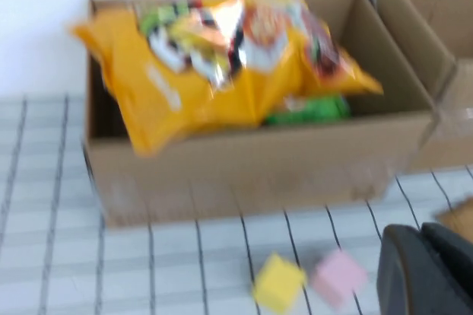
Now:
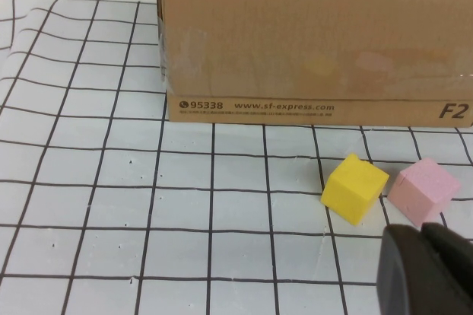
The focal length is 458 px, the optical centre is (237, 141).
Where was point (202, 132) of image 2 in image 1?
[139, 237]
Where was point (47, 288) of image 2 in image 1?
out of view
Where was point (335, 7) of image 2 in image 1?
[248, 148]
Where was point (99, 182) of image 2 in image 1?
[48, 311]
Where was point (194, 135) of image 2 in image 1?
[133, 242]
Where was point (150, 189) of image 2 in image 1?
[96, 312]
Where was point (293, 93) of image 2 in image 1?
[220, 199]
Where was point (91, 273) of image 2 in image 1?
out of view
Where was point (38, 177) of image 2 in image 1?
out of view
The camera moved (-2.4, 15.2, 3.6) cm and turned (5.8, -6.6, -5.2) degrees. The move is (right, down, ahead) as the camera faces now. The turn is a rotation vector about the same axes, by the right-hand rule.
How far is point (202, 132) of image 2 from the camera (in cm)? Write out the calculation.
In image 1: (139, 237)
Lens distortion: small
Without the rotation = (139, 237) rotated by (-5.8, 6.6, 5.2) degrees = (181, 277)
Parallax in y = 277 - 132 = 145 px
Pixels from centre = 277 - 141 = 136 px
Depth = (focal length * move down - pixels from centre * move ahead) / parallax = (458 * 15.2 - 136 * 3.6) / 145 = (6961.6 - 489.6) / 145 = 6472 / 145 = 44.6 cm
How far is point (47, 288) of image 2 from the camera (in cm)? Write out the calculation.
In image 1: out of view, so can't triangulate
Depth by eye ≈ 32.9 cm
